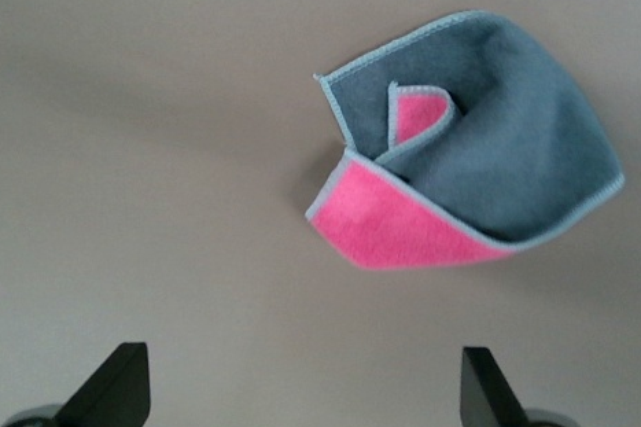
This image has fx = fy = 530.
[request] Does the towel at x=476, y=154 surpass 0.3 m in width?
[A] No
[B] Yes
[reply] A
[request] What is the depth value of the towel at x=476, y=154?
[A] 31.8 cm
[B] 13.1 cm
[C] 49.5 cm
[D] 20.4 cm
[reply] A
